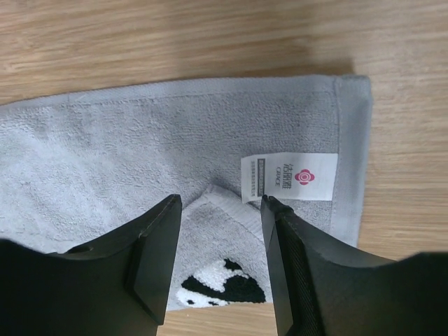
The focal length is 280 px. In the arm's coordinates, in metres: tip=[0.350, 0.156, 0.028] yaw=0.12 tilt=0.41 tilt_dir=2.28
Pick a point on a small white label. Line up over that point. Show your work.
Small white label: pixel (304, 176)
Where the gripper would land: (226, 185)
Error right in the image ≈ 0.043 m
Error up in the image ≈ 0.013 m
Image right, in the arm's axes = (cos(yaw), sin(yaw)) = (cos(0.12), sin(0.12)) = (0.993, 0.120)
Image up, in the arm's axes = (-sin(yaw), cos(yaw)) = (-0.120, 0.993)
Move = error right · image right + error up · image up = 0.043 · (0.993, 0.120) + 0.013 · (-0.120, 0.993) = (0.041, 0.018) m
Target = tip + move = (0.350, 0.156) + (0.041, 0.018) = (0.391, 0.174) m
Length of the move = √(0.041² + 0.018²) = 0.045 m
Lined up before the move (within 0.02 m)? 0.045 ≥ 0.02, so no
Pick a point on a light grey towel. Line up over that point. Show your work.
Light grey towel: pixel (220, 269)
Where the gripper would land: (226, 185)
Error right in the image ≈ -0.002 m
Error up in the image ≈ -0.064 m
Image right, in the arm's axes = (cos(yaw), sin(yaw)) = (cos(0.12), sin(0.12)) = (0.993, 0.120)
Image up, in the arm's axes = (-sin(yaw), cos(yaw)) = (-0.120, 0.993)
Move = error right · image right + error up · image up = -0.002 · (0.993, 0.120) + (-0.064) · (-0.120, 0.993) = (0.006, -0.064) m
Target = tip + move = (0.350, 0.156) + (0.006, -0.064) = (0.356, 0.092) m
Length of the move = √(0.006² + (-0.064)²) = 0.064 m
Lined up before the move (within 0.02 m)? 0.064 ≥ 0.02, so no
